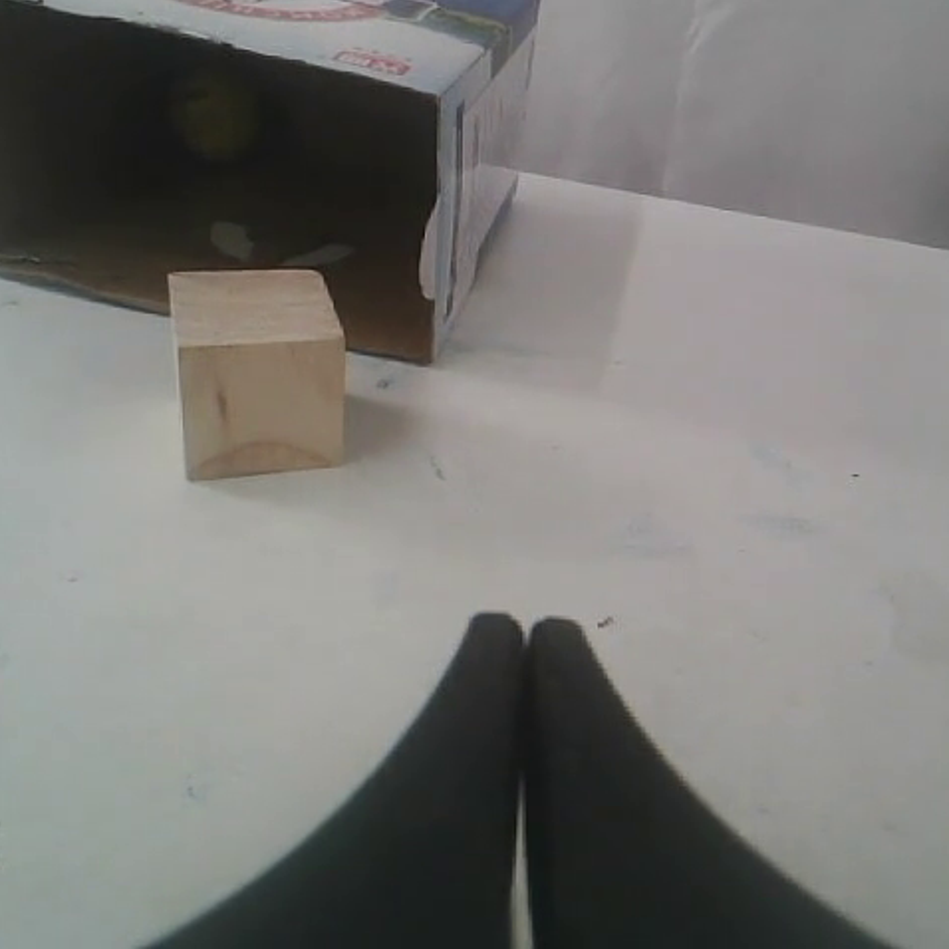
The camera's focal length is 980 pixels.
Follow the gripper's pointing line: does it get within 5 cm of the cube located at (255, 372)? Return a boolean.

False

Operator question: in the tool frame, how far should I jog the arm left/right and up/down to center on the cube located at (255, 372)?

You'd move 97 mm left and 35 mm down.

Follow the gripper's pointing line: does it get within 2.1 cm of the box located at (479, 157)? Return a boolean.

False

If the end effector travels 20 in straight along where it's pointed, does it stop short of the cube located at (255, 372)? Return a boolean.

False

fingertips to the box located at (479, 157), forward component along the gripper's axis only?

Still 413 mm.

